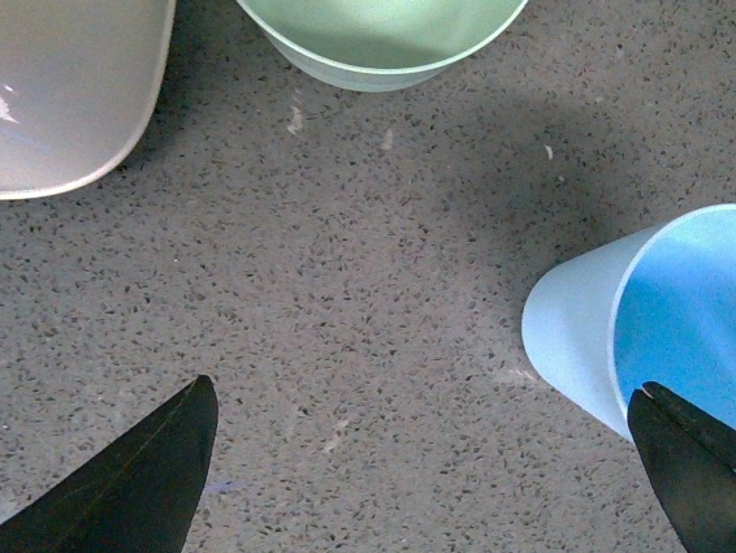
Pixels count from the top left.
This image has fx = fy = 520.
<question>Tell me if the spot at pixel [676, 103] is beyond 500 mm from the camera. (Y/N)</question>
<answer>N</answer>
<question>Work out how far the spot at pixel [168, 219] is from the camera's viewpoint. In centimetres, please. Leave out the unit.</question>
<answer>20.4</answer>
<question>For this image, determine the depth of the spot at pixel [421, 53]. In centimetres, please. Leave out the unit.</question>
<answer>21.3</answer>
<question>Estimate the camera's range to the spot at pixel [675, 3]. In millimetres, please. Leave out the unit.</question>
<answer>239</answer>
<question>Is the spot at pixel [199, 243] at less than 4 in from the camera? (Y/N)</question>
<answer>N</answer>
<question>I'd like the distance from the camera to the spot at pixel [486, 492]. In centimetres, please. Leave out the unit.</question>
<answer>21.2</answer>
